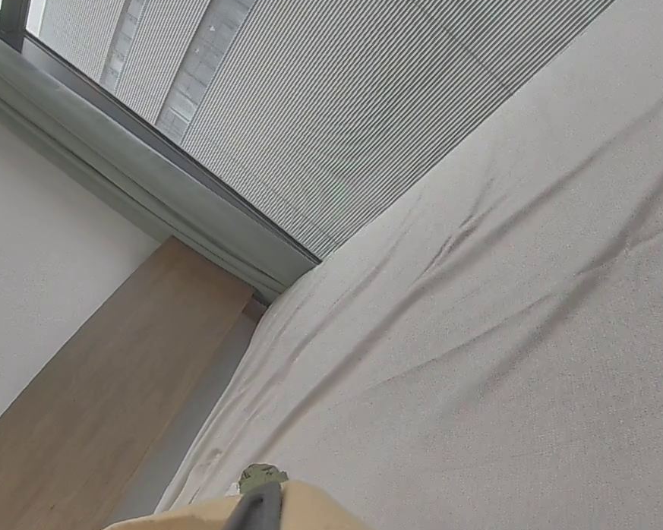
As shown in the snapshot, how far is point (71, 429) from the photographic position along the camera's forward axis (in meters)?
0.87

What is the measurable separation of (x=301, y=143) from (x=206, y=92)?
367 millimetres

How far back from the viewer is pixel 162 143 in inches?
52.97

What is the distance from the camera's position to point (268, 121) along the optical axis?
121.0 cm

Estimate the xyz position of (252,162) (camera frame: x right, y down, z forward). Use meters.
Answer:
(-0.265, -0.351, 1.314)

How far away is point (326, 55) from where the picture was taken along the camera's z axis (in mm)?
1043

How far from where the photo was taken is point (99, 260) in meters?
1.27

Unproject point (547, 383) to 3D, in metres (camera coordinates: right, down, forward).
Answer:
(0.175, 0.093, 0.291)

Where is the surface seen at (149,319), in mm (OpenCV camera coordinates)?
(-588, 175, 1187)

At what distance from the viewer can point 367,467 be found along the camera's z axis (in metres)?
0.40

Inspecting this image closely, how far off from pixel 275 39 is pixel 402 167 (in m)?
0.53

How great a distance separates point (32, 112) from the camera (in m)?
1.17

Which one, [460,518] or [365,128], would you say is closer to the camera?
[460,518]

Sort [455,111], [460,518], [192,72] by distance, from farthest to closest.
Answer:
[192,72] > [455,111] > [460,518]

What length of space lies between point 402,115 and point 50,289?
4.020 ft

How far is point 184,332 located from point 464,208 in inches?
38.03

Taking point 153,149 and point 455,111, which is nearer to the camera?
point 455,111

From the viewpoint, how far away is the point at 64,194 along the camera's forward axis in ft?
4.30

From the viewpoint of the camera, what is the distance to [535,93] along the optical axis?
722 mm

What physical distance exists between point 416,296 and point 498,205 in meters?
0.18

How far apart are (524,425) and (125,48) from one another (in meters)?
1.53

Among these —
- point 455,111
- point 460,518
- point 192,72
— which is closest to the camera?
point 460,518

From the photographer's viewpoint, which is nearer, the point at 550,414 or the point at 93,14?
the point at 550,414
